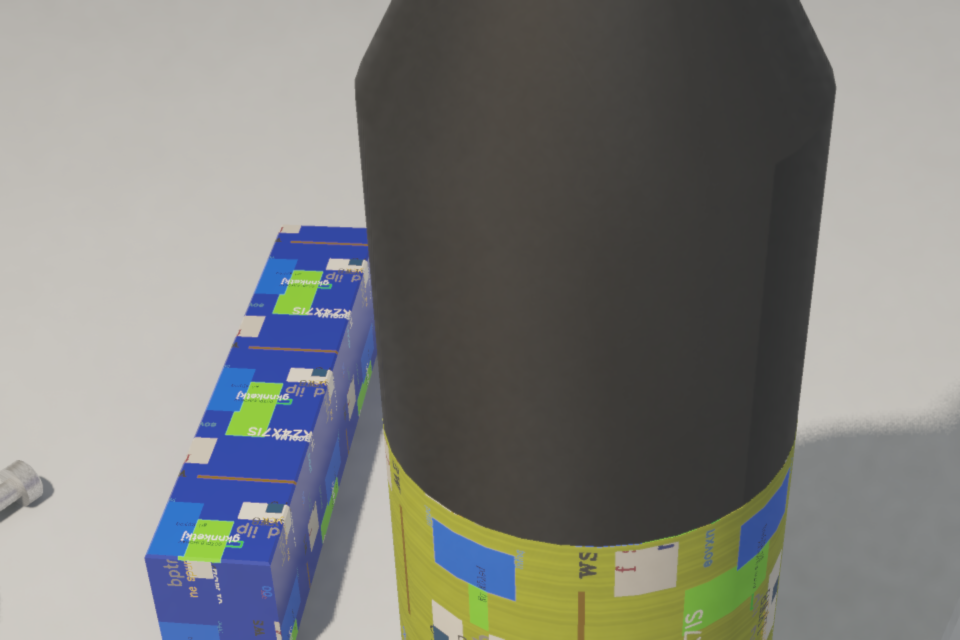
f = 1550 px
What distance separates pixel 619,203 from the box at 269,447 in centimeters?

26.1 cm

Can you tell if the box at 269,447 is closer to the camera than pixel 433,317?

nope

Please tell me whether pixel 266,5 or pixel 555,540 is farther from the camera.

pixel 266,5

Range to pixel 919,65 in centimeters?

78.7 cm

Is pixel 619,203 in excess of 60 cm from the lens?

nope

